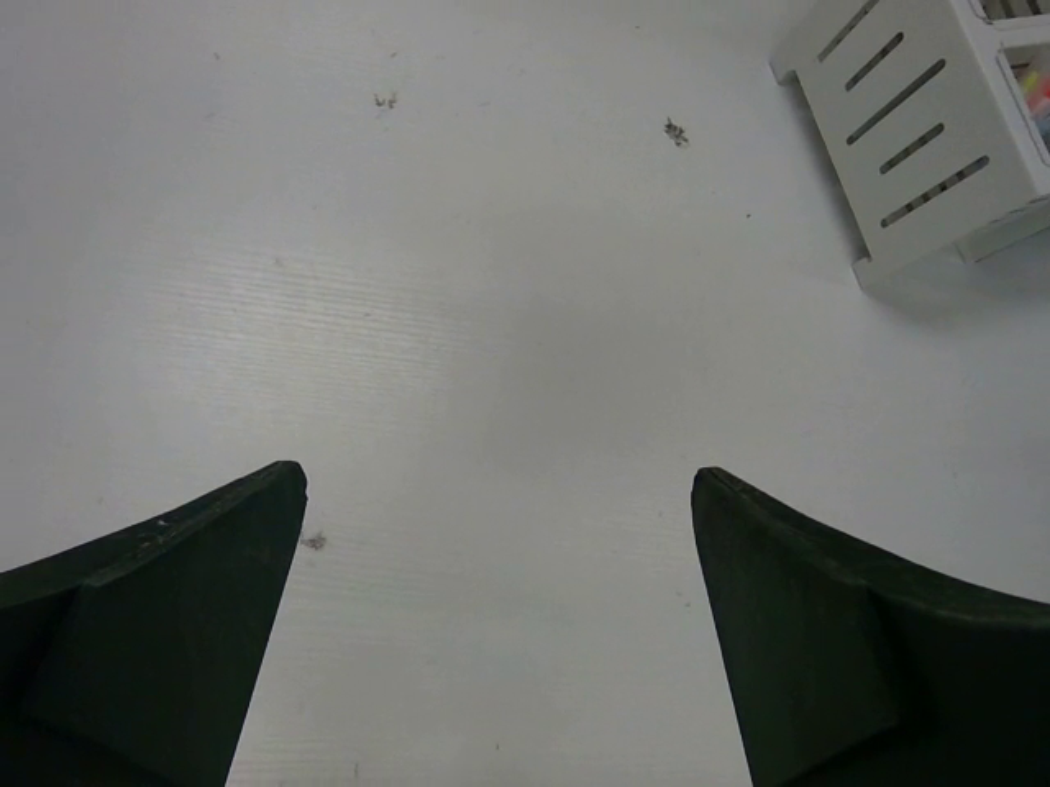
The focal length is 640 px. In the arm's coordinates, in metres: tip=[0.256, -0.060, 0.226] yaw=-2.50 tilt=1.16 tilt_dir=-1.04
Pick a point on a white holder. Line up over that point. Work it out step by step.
White holder: at (935, 143)
Spot straight below the gripper: (418, 532)
Error right in the image ≈ 0.287 m
Error up in the image ≈ 0.224 m
Image right, in the arm's axes = (cos(yaw), sin(yaw)) = (cos(-2.50), sin(-2.50)) = (-0.801, -0.598)
Image up, in the arm's axes = (-sin(yaw), cos(yaw)) = (0.598, -0.801)
Move = error right × image right + error up × image up = 0.287 × (-0.801, -0.598) + 0.224 × (0.598, -0.801) = (-0.096, -0.351) m
Goal = tip + move = (0.256, -0.060) + (-0.096, -0.351) = (0.160, -0.411) m
Length of the move = √((-0.096)² + (-0.351)²) = 0.364 m
Lined up before moving (within 0.02 m)? 0.364 ≥ 0.02, so no
